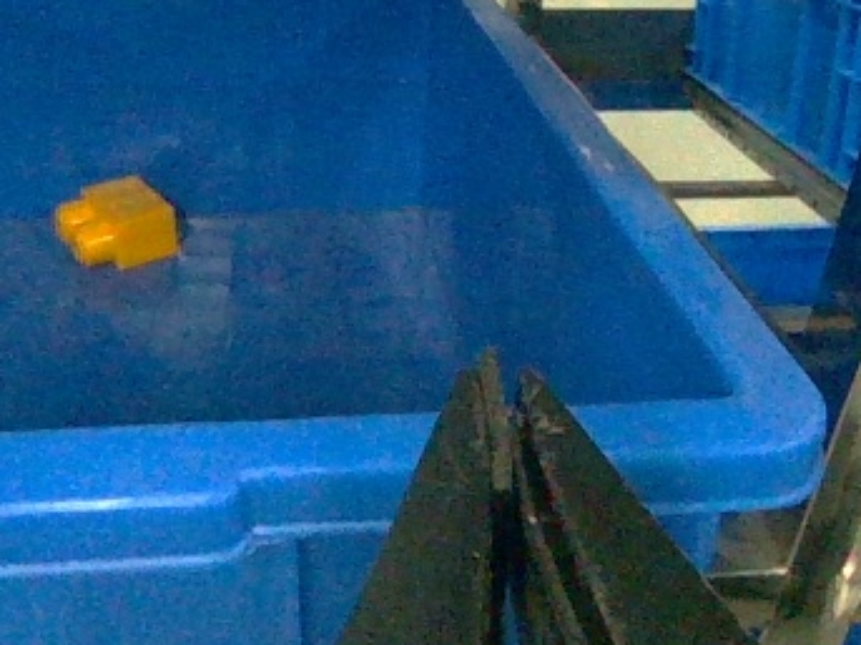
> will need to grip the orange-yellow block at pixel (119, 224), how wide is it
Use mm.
66
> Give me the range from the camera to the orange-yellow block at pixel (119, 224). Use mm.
587
